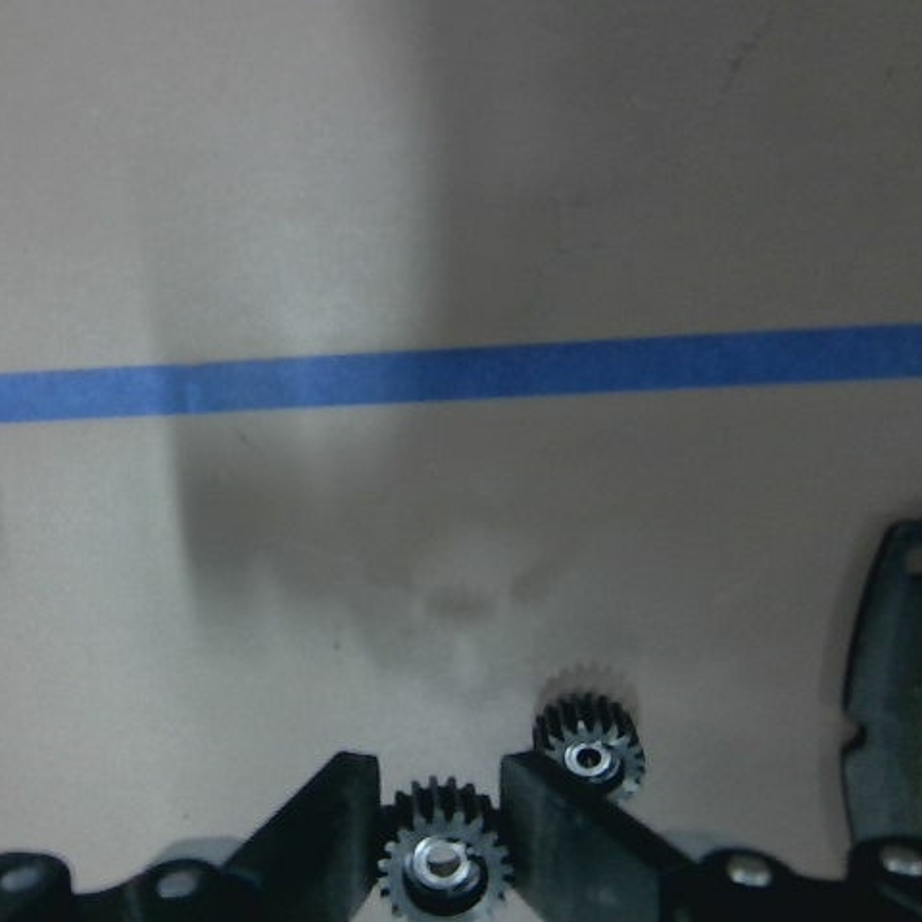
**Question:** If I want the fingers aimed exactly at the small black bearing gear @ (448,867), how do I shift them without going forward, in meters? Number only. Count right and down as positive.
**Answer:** 0.001, 0.004

